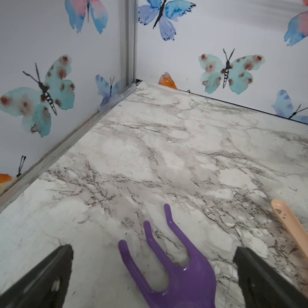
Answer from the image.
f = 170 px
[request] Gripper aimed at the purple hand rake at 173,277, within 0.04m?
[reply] No.
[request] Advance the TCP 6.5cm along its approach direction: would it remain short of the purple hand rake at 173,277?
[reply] No.
